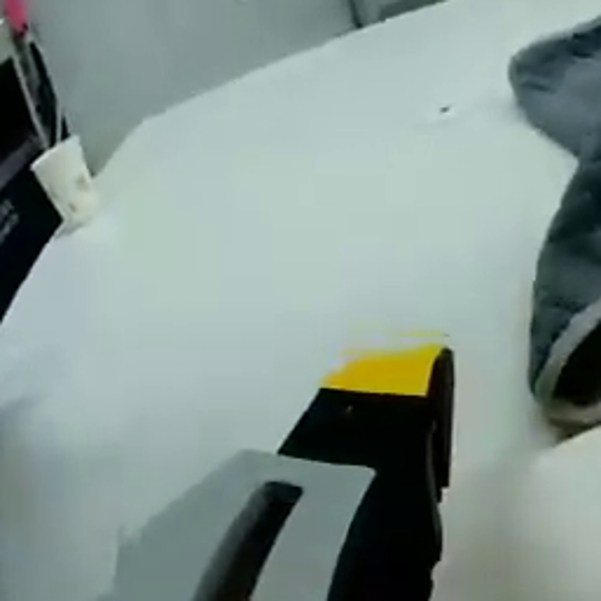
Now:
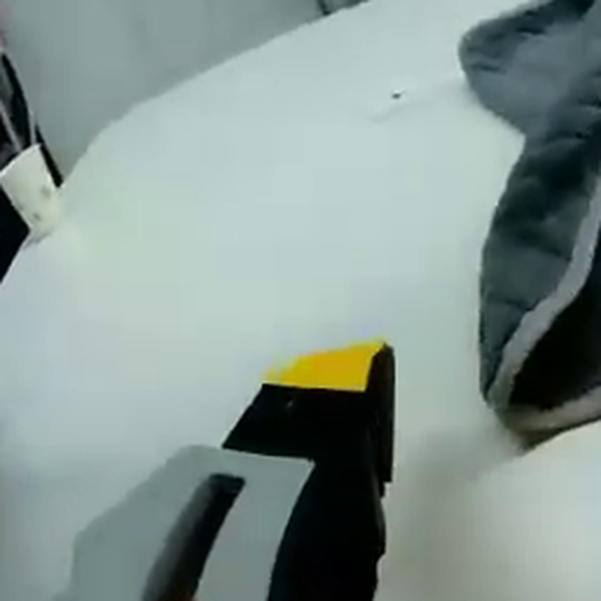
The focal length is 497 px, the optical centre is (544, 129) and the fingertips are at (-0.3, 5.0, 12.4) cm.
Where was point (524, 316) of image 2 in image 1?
[572, 318]
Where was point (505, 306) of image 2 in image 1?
[555, 309]
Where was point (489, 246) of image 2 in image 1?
[544, 257]
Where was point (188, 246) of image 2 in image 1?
[231, 243]
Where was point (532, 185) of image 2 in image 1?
[585, 202]
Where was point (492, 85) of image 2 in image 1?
[541, 104]
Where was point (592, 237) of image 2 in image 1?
out of view
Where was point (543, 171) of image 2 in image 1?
[595, 189]
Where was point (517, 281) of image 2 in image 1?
[568, 288]
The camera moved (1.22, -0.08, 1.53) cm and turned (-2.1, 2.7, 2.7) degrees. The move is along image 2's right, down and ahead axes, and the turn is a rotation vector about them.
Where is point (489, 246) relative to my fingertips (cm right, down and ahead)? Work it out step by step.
Same point in image 1: (544, 257)
Lens distortion: small
Without the rotation = (544, 257) rotated by (2.1, -2.7, -2.7) degrees = (526, 238)
Shift in x = 526 - 489 = 37 px
Pixels from centre = 526 - 544 = -18 px
Depth = (focal length × move right - pixels from centre × move ahead) / shift = (497 × 1.22 - (-18) × 1.53) / 37 = (606.34 - (-27.54)) / 37 = 633.88 / 37 = 17.1 cm
Right of the camera = (x - centre x) × depth / focal length = (489 - 544) × 17.1 / 497 = -1.9 cm
Down from the camera = (y - centre y) × depth / focal length = (246 - 129) × 17.1 / 497 = 4.0 cm
Offset = (right, down, depth) - fingertips = (-1.9, 4.0, 17.1) - (-0.3, 5.0, 12.4) = (-1.6, -1.0, 4.7) cm
Between the fingers? no
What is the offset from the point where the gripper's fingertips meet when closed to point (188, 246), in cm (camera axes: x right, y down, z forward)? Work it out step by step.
Same point in image 1: (231, 243)
Lens distortion: too large to triangulate
Depth ≈ 25.2 cm
Right of the camera ≈ -22.8 cm
Down from the camera ≈ 7.5 cm
Offset = (right, down, depth) - fingertips = (-22.8, 7.5, 25.2) - (-0.3, 5.0, 12.4) = (-22.5, 2.5, 12.8) cm
Between the fingers? no
